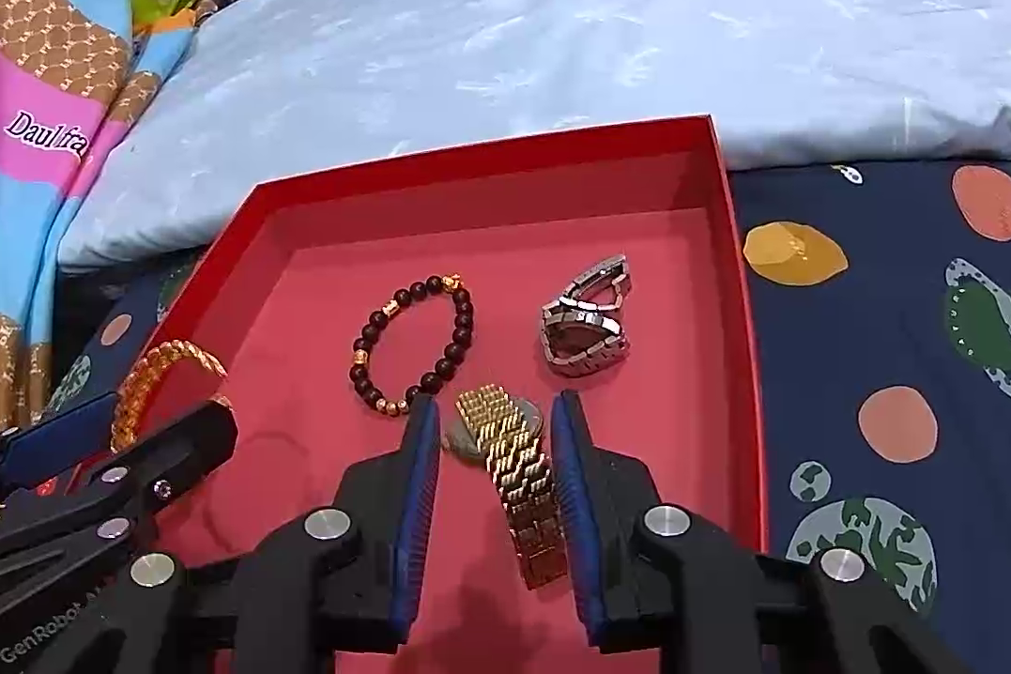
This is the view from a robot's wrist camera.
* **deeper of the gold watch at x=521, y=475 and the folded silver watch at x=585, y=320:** the folded silver watch
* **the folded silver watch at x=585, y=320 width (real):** 3.1 centimeters
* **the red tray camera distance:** 26.6 centimeters
